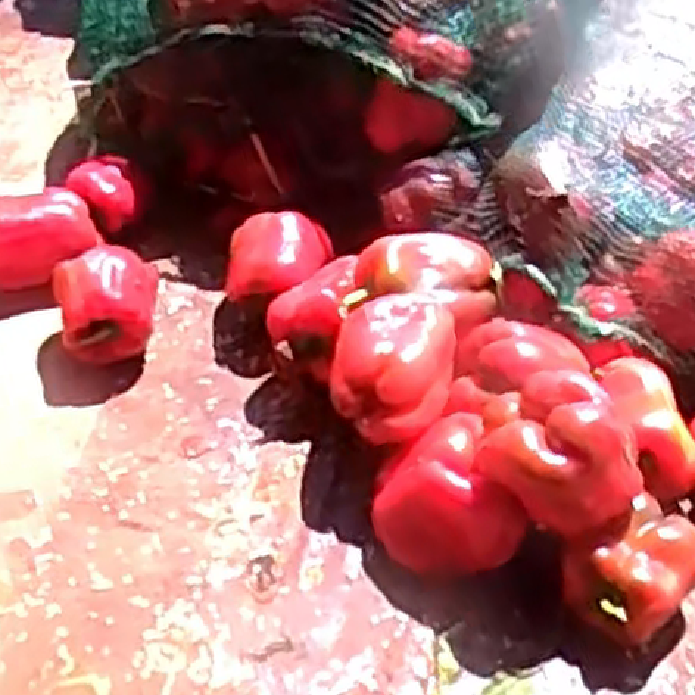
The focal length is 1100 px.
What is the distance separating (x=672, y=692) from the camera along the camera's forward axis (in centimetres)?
78.2

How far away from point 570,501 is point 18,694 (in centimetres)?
40.1

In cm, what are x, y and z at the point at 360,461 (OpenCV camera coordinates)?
(1.2, 9.3, 92.7)

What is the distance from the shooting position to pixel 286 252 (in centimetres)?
100.3

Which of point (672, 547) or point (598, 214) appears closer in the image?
point (672, 547)

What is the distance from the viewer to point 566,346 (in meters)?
0.896

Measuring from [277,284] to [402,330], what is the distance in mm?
164

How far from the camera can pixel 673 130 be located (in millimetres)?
999

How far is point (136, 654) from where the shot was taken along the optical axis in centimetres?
81.8

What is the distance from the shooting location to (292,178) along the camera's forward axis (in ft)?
3.706

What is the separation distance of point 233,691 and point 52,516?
0.215 metres

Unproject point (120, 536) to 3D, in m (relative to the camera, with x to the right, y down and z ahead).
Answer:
(-0.175, 0.144, 0.884)

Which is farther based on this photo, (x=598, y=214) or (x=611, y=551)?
(x=598, y=214)

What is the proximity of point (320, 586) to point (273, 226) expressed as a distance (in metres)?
0.335

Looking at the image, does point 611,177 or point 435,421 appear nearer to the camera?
point 435,421

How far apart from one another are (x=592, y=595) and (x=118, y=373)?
1.509ft

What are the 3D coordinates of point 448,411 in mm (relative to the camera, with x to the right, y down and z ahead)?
(82, 50, 894)

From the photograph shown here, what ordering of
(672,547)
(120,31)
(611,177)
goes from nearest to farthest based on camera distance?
1. (672,547)
2. (611,177)
3. (120,31)

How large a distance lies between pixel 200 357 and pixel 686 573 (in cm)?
46.4

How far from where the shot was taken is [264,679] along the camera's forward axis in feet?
2.601

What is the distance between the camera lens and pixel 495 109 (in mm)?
974

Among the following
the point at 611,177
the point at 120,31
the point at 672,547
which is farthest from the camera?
the point at 120,31

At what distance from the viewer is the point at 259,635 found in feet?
2.689
